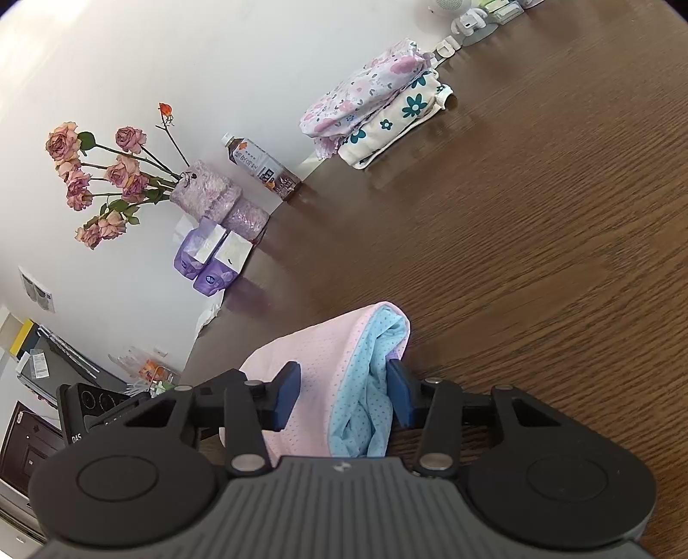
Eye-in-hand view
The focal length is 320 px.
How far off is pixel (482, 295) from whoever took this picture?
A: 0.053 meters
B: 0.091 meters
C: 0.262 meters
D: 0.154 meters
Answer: D
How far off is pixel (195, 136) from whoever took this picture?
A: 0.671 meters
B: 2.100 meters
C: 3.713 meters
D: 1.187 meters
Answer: A
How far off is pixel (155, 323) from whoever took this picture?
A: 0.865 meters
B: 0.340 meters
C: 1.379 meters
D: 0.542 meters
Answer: C
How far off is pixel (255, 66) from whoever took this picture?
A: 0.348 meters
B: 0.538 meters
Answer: B
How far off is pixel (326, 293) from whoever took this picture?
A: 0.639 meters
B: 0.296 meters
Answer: B
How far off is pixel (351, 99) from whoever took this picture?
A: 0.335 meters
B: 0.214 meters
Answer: A
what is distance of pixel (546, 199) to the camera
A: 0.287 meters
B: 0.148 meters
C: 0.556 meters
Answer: B
